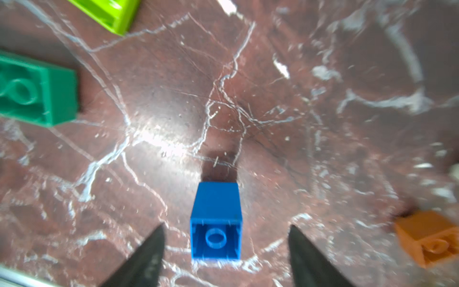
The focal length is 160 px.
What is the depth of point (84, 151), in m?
0.127
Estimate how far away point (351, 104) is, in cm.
11.7
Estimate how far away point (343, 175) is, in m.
0.136
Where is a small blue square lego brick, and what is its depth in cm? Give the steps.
Position in the image: (216, 221)
Endpoints: (189, 222), (242, 222)
Size in pixels = 242 - 189 = 53 px
True size ~ 3.2 cm
Depth = focal length * true size / size in pixels = 160 * 3.2 / 53 = 9.7 cm
